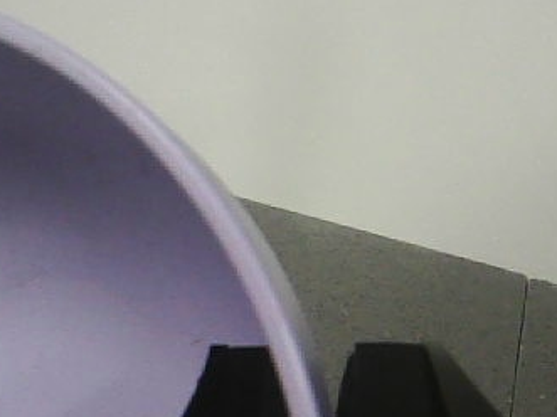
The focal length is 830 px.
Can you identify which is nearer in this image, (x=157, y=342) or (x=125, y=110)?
(x=125, y=110)

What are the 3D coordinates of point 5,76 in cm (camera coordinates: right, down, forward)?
(-3.9, -1.9, 12.3)

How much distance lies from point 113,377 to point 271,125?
554 millimetres

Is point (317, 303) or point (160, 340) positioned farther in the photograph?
point (317, 303)

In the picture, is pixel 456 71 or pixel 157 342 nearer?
pixel 157 342

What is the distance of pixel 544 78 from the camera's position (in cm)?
60.8

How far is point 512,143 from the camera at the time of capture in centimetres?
63.5

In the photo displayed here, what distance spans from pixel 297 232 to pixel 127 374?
0.538m

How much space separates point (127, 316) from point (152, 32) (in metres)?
0.581

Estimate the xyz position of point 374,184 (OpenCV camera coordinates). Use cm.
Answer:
(7.9, -2.0, 68.6)

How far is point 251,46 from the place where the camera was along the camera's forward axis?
67.6 centimetres

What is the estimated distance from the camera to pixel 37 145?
13.7 cm

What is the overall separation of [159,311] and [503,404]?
1.373 feet

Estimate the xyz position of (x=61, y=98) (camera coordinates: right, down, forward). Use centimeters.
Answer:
(-3.2, -1.6, 12.4)

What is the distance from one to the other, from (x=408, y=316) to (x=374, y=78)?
0.190 meters

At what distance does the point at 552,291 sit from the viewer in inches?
25.65

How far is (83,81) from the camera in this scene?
103 mm

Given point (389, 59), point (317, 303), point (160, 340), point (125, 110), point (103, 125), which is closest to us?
point (125, 110)

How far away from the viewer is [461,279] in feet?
2.133

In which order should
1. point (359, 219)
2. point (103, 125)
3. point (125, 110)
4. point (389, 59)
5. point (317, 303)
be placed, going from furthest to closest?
point (359, 219)
point (389, 59)
point (317, 303)
point (103, 125)
point (125, 110)

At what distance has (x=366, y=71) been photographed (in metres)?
0.652

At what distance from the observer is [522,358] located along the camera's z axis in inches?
22.29

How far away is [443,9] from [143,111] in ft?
1.796
